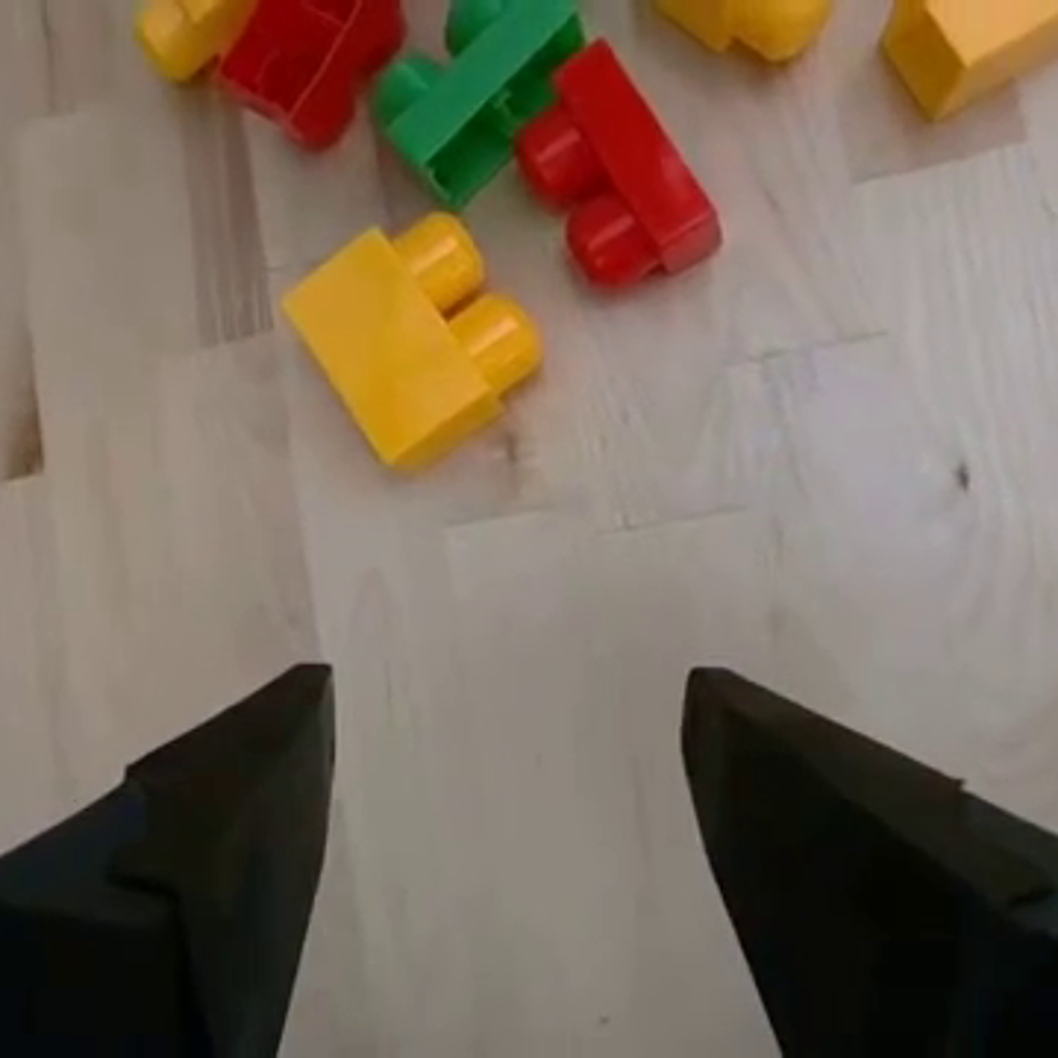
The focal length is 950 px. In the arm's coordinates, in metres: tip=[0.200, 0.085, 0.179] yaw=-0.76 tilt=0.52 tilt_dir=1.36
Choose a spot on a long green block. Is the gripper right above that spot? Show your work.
Long green block: pixel (456, 107)
Going straight down, the gripper lands at: (643, 642)
Gap right in the image ~ -0.049 m
Gap up in the image ~ 0.156 m
Image right, in the arm's axes = (cos(yaw), sin(yaw)) = (cos(-0.76), sin(-0.76)) = (0.725, -0.689)
Image up, in the arm's axes = (-sin(yaw), cos(yaw)) = (0.689, 0.725)
Move = gap right * image right + gap up * image up = -0.049 * (0.725, -0.689) + 0.156 * (0.689, 0.725) = (0.072, 0.147) m
New position = tip + move = (0.200, 0.085) + (0.072, 0.147) = (0.272, 0.232) m
Distance to move = sqrt(0.072**2 + 0.147**2) = 0.164 m
Lined up (within 0.02 m)? 0.164 >= 0.02, so no
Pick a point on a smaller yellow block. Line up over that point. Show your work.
Smaller yellow block: pixel (965, 45)
Going straight down, the gripper lands at: (643, 642)
Gap right in the image ~ 0.087 m
Gap up in the image ~ 0.158 m
Image right, in the arm's axes = (cos(yaw), sin(yaw)) = (cos(-0.76), sin(-0.76)) = (0.725, -0.689)
Image up, in the arm's axes = (-sin(yaw), cos(yaw)) = (0.689, 0.725)
Move = gap right * image right + gap up * image up = 0.087 * (0.725, -0.689) + 0.158 * (0.689, 0.725) = (0.172, 0.055) m
New position = tip + move = (0.200, 0.085) + (0.172, 0.055) = (0.372, 0.140) m
Distance to move = sqrt(0.172**2 + 0.055**2) = 0.181 m
Already lined up (within 0.02 m)? 0.181 >= 0.02, so no
